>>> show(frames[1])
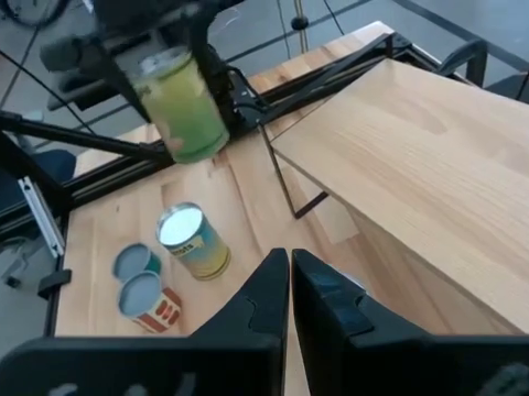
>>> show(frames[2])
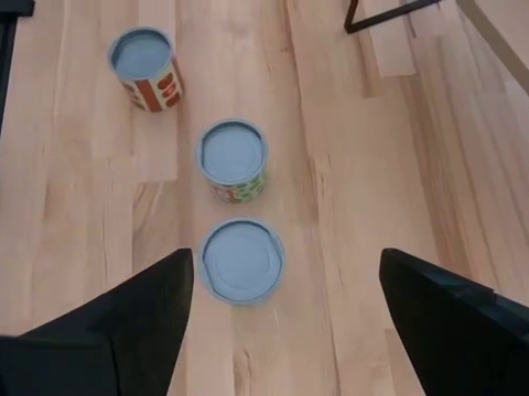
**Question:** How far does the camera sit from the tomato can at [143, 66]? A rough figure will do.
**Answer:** Roughly 354 mm

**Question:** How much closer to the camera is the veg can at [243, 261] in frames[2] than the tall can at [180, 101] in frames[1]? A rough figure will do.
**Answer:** 63 mm

